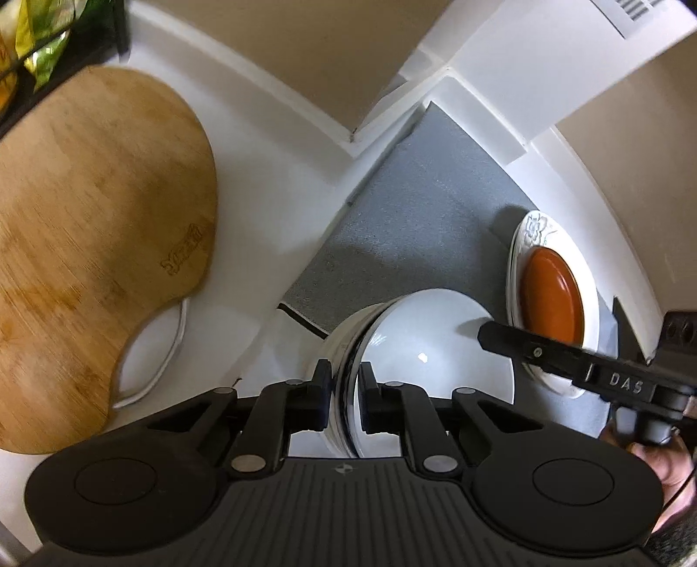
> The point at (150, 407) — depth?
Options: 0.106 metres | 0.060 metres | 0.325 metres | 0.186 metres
0.186 metres
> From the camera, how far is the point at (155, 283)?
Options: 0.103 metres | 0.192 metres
0.192 metres
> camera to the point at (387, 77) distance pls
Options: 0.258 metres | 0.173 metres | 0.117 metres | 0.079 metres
0.173 metres
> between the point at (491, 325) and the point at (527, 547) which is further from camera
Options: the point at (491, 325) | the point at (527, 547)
the point at (491, 325)
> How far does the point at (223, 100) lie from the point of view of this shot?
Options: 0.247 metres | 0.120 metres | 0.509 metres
0.247 metres
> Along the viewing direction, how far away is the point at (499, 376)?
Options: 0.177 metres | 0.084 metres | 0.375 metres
0.177 metres
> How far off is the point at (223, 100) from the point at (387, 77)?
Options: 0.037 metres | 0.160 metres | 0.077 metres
0.160 metres
